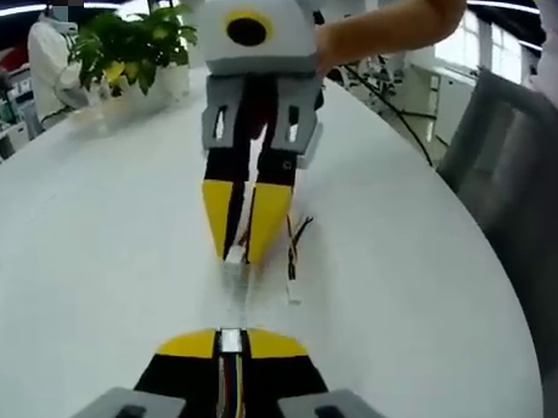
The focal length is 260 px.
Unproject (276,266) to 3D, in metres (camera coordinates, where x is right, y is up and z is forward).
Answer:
(-0.001, -0.044, 0.194)

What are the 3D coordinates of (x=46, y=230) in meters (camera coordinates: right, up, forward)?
(-0.285, -0.027, 0.220)

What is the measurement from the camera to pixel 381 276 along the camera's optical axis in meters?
0.18

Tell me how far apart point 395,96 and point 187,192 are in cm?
377.1

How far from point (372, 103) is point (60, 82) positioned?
3513mm

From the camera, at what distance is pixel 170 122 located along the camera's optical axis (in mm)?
506

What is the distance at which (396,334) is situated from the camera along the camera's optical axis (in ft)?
0.47

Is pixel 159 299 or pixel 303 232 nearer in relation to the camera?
pixel 159 299

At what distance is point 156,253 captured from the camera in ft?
0.66

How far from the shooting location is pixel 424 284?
17.5cm

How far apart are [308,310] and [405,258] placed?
0.323 ft

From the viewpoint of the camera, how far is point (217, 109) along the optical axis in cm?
16.4

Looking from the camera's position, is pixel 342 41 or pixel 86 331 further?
pixel 342 41

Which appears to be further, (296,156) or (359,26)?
(359,26)

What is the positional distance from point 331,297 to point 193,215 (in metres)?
0.15

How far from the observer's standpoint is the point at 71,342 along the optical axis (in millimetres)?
123

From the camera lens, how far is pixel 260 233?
0.488ft

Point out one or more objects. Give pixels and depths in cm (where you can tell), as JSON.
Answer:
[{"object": "white round table", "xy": [67, 261], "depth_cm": 18.5}, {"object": "spare cable", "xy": [293, 264]}, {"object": "potted plant", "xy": [130, 46], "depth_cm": 43.6}]
